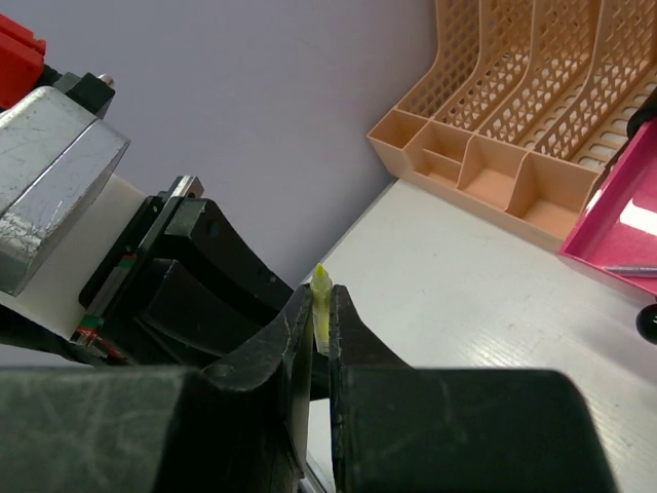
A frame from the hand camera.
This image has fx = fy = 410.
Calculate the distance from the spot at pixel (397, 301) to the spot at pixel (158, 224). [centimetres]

43.5 centimetres

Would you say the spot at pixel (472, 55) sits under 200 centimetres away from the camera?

yes

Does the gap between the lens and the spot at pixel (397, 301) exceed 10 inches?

yes

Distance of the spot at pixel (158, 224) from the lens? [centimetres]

14.7 centimetres

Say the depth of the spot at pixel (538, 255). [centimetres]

48.6 centimetres

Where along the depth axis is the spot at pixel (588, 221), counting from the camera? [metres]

0.340 metres

